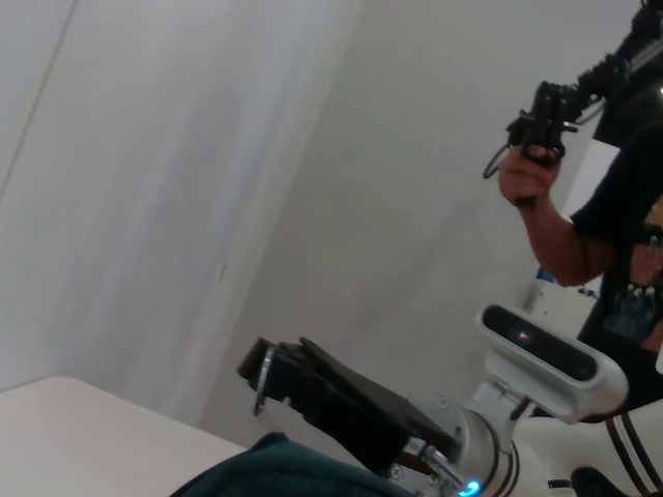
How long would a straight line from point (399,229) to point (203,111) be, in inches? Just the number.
32.2
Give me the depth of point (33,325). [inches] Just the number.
25.7
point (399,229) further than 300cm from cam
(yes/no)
No
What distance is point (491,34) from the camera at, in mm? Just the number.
1550
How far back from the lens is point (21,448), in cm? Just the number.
56.0
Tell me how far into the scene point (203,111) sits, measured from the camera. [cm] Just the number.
85.4
